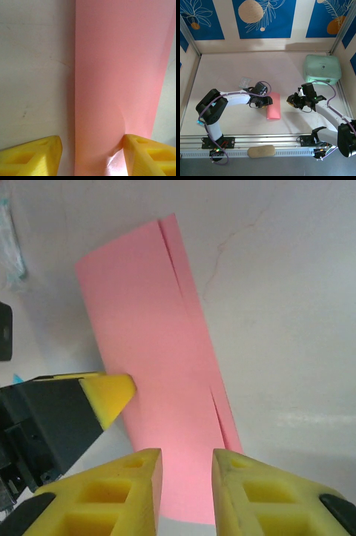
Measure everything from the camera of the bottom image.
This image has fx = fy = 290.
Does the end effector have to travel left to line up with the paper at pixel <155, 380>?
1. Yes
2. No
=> 1
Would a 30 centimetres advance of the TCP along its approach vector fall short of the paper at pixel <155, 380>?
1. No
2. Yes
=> 1
